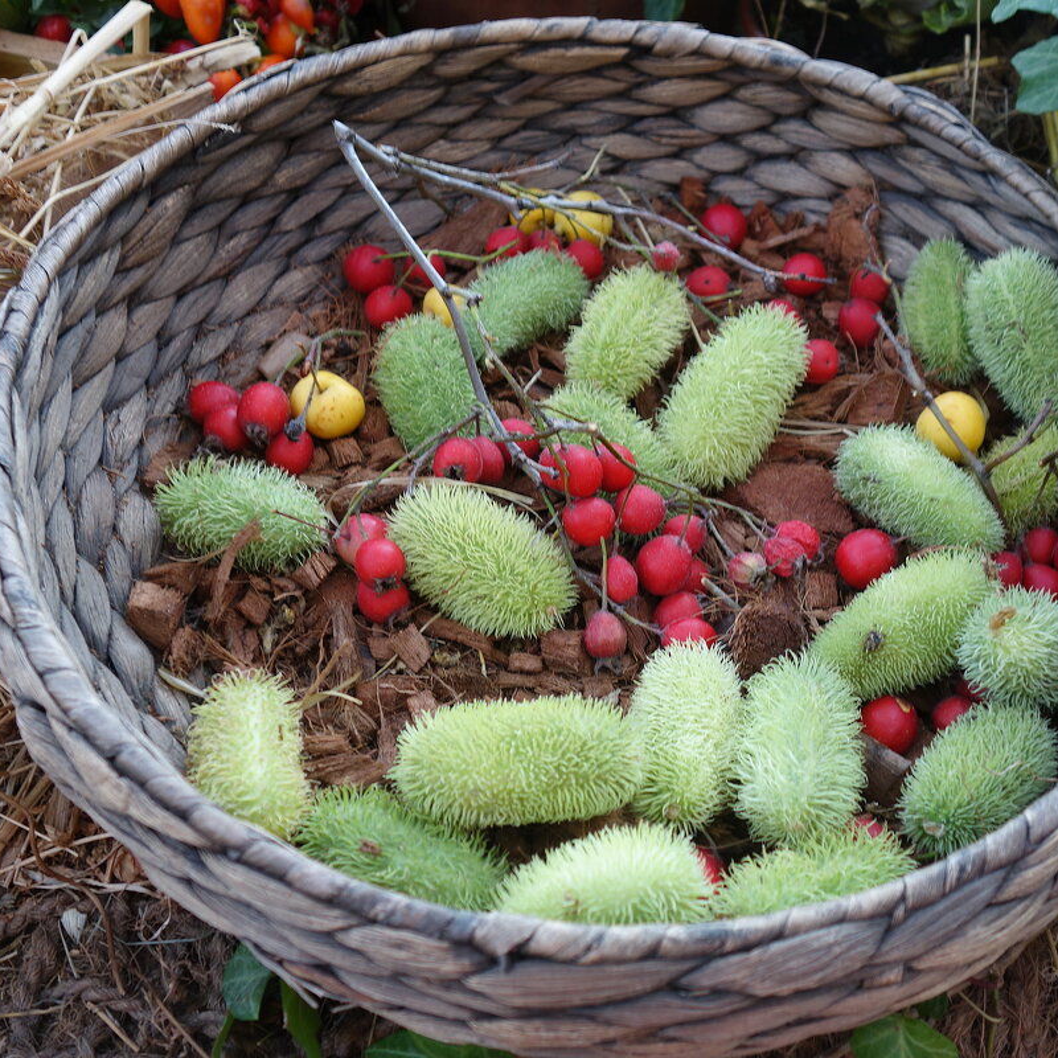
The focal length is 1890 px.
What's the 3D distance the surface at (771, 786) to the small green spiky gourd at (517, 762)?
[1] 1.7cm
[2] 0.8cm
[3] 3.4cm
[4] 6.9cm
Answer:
[4] 6.9cm
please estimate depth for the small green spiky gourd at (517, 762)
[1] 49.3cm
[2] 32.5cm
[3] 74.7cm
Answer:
[1] 49.3cm
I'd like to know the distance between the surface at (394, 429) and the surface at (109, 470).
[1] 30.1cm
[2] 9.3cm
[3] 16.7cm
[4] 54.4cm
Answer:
[2] 9.3cm
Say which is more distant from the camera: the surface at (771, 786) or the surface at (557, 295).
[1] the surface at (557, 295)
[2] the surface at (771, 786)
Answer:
[1] the surface at (557, 295)
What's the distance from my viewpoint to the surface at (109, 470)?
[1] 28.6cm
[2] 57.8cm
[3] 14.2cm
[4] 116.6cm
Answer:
[2] 57.8cm
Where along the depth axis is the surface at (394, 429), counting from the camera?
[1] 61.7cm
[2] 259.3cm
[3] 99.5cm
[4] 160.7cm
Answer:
[1] 61.7cm
